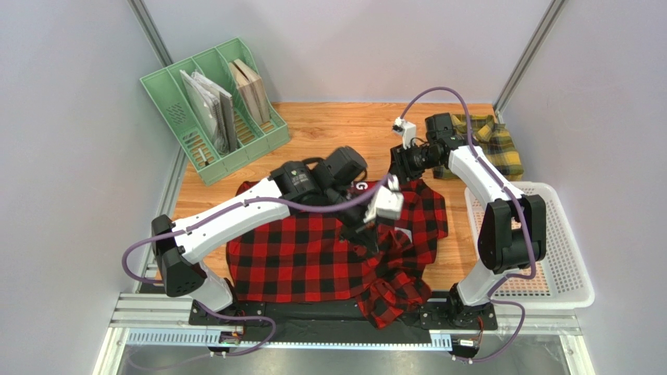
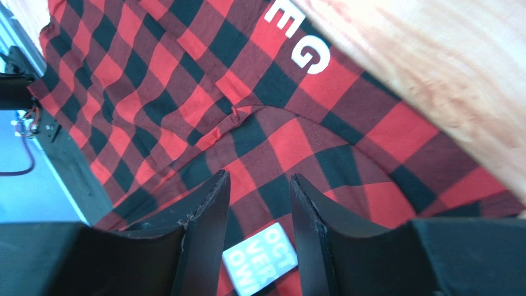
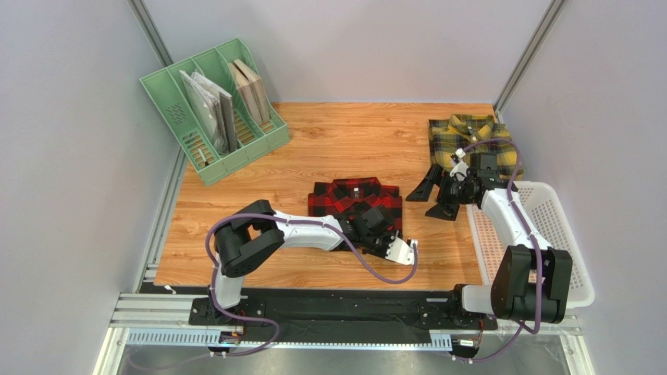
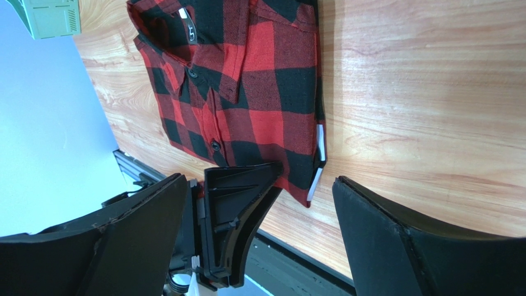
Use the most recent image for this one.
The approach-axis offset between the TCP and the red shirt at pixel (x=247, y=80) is 12 cm.
